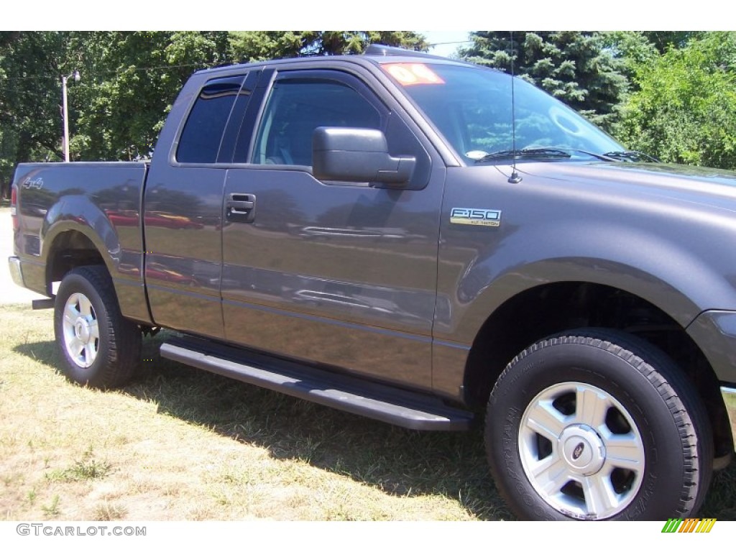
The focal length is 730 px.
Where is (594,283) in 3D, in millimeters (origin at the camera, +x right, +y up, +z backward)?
(844, -28, -2709)

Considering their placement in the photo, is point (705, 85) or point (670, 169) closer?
point (670, 169)

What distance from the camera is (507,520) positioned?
10.0ft

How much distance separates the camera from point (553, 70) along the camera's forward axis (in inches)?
685

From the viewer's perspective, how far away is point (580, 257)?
8.61ft

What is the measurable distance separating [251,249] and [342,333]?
0.69m

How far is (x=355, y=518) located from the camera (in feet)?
10.1

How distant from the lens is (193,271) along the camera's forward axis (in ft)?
13.3

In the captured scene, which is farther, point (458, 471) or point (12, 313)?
point (12, 313)

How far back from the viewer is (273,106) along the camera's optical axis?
394 cm

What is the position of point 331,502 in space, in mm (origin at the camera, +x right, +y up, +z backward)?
(-162, -1007, -3242)

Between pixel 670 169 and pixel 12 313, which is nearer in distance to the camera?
pixel 670 169

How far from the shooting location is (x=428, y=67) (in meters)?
3.71

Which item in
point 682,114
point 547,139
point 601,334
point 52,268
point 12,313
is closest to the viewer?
point 601,334

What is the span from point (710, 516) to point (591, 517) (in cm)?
74

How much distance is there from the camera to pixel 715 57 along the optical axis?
14.1m

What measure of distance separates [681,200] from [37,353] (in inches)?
207

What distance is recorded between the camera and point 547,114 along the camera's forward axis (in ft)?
12.5

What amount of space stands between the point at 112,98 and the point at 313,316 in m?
33.6

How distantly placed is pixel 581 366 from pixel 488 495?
0.97 meters

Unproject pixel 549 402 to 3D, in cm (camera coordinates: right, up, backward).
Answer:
(69, -48, -277)

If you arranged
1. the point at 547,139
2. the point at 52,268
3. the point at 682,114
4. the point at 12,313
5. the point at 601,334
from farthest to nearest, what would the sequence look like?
the point at 682,114
the point at 12,313
the point at 52,268
the point at 547,139
the point at 601,334

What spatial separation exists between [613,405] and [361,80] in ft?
6.33
